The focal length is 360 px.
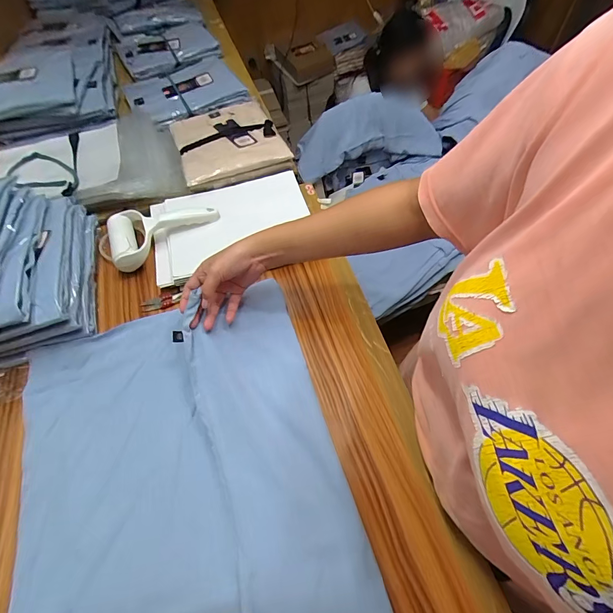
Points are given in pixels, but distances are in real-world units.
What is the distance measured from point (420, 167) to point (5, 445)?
1.246 metres

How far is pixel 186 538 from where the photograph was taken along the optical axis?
0.426 m

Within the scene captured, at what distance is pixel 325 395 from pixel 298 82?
1913 mm

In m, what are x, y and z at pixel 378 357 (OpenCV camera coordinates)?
(0.108, 0.076, 0.534)

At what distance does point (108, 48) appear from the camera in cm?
102.1

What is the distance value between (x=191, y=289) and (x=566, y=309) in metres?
0.434

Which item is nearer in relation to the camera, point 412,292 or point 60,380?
point 60,380

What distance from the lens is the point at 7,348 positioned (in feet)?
1.655

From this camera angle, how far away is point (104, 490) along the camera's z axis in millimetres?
448

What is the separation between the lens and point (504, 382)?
0.726ft

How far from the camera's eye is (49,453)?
45.7 centimetres

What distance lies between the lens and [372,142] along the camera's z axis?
115.7 cm

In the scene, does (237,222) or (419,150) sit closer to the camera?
(237,222)

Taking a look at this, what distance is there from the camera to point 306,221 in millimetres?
464

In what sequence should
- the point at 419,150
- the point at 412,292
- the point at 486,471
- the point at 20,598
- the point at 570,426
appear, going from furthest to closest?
the point at 419,150 > the point at 412,292 > the point at 20,598 > the point at 486,471 > the point at 570,426

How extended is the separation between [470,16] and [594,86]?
1876 millimetres

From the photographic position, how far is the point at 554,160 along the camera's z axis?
20.7 centimetres

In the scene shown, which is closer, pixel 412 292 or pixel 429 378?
pixel 429 378

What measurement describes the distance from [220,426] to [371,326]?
0.266 meters

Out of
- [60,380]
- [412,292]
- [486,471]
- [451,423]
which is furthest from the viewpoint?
[412,292]

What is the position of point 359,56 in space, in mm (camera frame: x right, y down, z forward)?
(315, -1497, 2124)

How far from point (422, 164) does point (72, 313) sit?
1.114m

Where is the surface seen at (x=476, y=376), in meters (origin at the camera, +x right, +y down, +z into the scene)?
(0.113, 0.046, 0.236)
